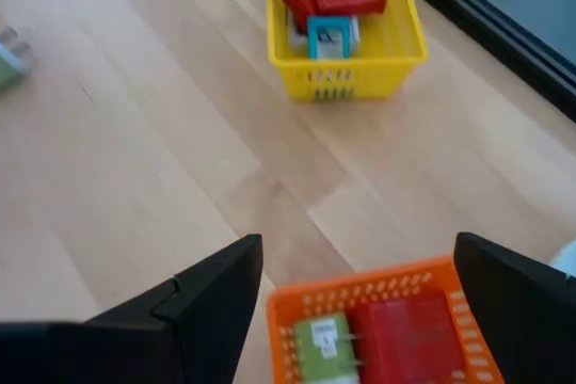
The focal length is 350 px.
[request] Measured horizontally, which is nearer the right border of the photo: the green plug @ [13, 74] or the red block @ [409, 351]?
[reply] The red block.
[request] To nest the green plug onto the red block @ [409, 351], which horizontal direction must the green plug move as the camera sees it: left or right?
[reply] Right.
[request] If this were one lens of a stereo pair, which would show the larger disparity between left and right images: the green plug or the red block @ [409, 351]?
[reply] The red block.
